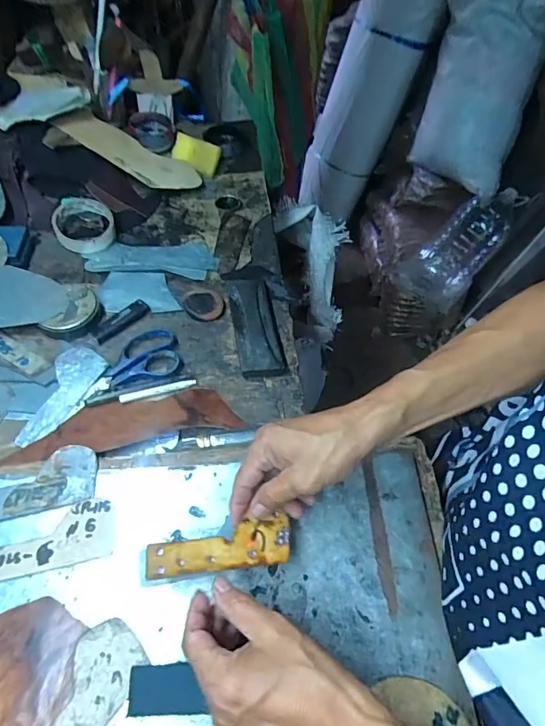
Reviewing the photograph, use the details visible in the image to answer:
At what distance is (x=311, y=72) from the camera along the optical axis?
91.2 cm

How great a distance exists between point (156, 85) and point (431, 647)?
924mm

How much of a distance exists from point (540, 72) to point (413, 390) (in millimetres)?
1593

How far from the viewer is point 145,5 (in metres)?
1.009

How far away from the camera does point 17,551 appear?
402mm

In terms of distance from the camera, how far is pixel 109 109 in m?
0.820

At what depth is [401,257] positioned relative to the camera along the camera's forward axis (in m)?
1.725

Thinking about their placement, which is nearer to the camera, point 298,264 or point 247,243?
point 247,243

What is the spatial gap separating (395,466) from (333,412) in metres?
0.132

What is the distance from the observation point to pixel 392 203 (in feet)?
5.815

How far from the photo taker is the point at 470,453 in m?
0.420

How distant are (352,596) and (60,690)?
0.241 m

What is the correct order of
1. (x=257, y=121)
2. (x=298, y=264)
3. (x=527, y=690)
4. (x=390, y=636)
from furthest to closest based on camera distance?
1. (x=298, y=264)
2. (x=257, y=121)
3. (x=390, y=636)
4. (x=527, y=690)

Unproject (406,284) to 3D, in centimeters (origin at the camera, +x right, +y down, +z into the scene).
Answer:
(46.7, -27.5, 157.8)

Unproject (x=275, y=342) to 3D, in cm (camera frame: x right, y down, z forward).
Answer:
(0.4, -2.6, 56.6)

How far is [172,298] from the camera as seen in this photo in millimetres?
607

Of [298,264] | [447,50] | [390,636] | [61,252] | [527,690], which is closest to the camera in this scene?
[527,690]

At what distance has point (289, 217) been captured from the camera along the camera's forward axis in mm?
940

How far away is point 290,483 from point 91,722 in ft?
0.752

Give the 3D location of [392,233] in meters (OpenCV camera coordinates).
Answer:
(0.474, -0.509, 1.783)

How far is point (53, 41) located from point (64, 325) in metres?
0.679

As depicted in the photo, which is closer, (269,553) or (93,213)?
(269,553)
